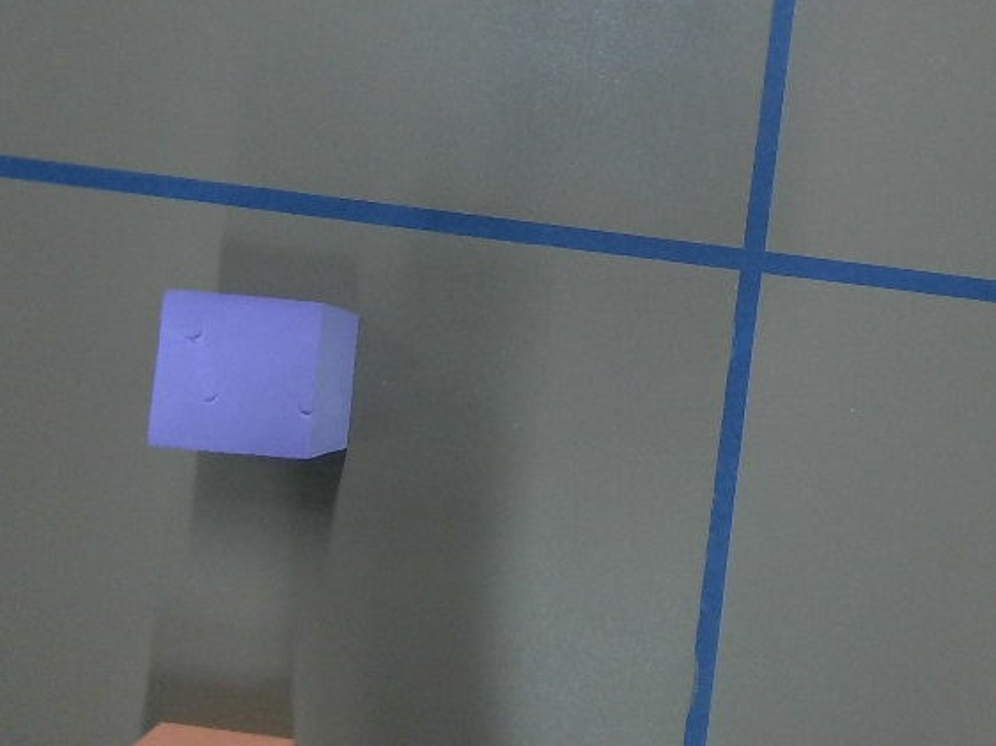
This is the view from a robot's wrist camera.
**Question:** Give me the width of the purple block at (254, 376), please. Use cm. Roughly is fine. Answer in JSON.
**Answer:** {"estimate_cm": 8}

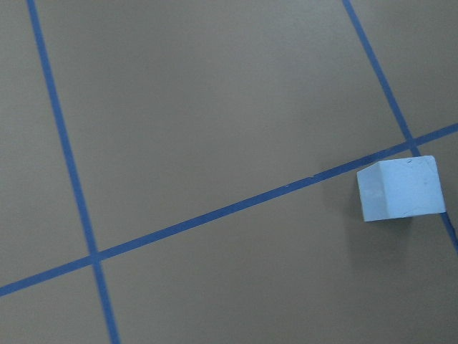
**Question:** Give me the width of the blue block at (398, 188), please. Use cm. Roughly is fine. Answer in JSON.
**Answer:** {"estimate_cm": 6}

